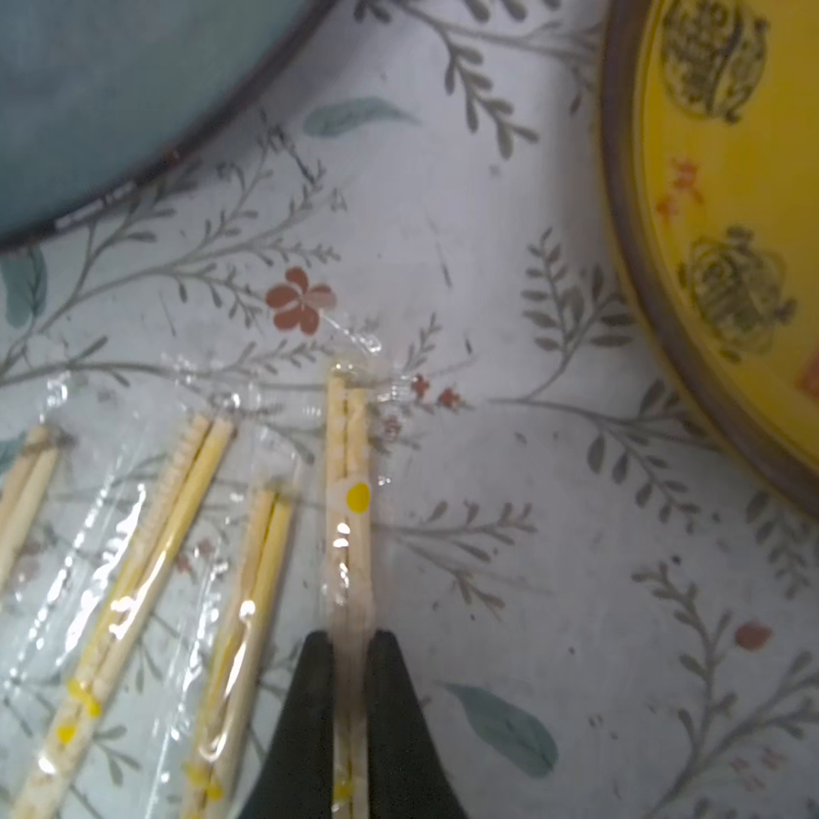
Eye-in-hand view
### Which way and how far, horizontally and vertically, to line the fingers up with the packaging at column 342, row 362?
0.3cm left, then 5.0cm up

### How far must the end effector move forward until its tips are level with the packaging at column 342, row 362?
About 3.1cm

